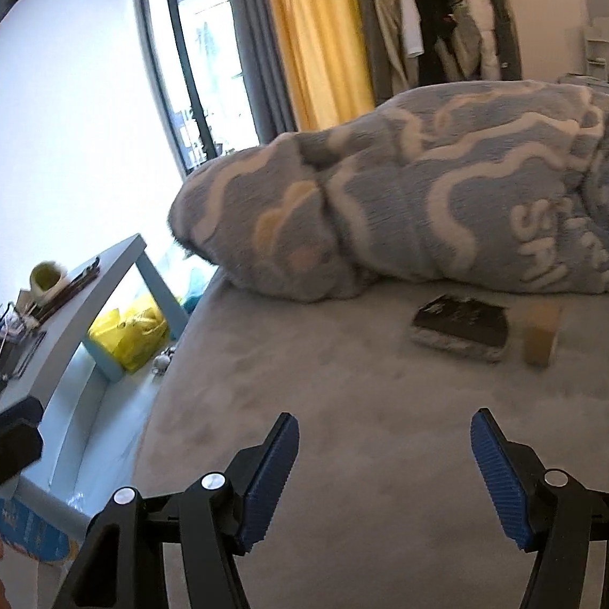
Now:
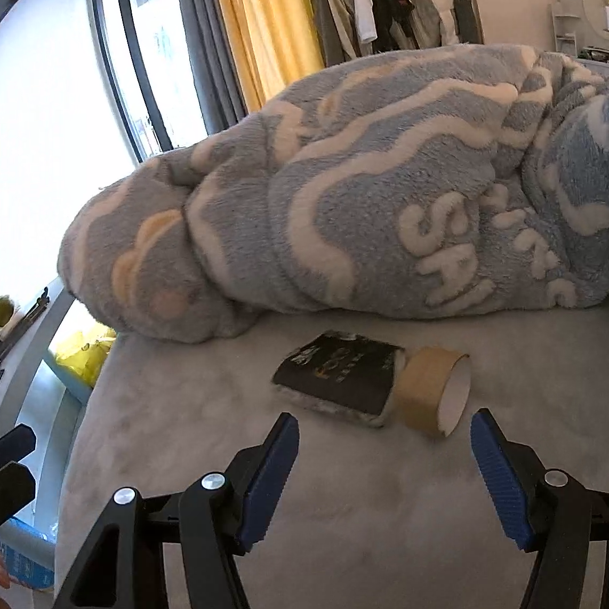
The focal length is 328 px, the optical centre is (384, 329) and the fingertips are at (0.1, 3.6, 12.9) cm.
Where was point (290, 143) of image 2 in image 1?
[416, 144]
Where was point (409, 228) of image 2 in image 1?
[517, 220]
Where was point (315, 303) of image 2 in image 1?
[436, 271]
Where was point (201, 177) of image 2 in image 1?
[336, 159]
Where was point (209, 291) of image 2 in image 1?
[339, 254]
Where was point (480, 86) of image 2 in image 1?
[555, 121]
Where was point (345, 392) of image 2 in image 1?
[475, 332]
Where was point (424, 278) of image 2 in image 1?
[523, 258]
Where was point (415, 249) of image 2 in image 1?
[520, 236]
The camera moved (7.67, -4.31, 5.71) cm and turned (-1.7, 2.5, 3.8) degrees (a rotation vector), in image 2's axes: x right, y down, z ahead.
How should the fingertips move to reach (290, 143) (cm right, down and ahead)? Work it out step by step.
In image 1: (416, 144)
Lens distortion: too large to triangulate
Depth by eye ≈ 21.2 cm
Right of the camera ≈ -7.1 cm
Down from the camera ≈ -14.1 cm
Offset = (right, down, depth) - fingertips = (-7.1, -14.1, 21.2) - (0.1, 3.6, 12.9) = (-7.2, -17.7, 8.3) cm
Between the fingers? no
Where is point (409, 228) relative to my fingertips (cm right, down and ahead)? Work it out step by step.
In image 1: (517, 220)
Lens distortion: too large to triangulate
Depth by eye ≈ 18.8 cm
Right of the camera ≈ 1.5 cm
Down from the camera ≈ -6.0 cm
Offset = (right, down, depth) - fingertips = (1.5, -6.0, 18.8) - (0.1, 3.6, 12.9) = (1.4, -9.6, 5.9) cm
Between the fingers? no
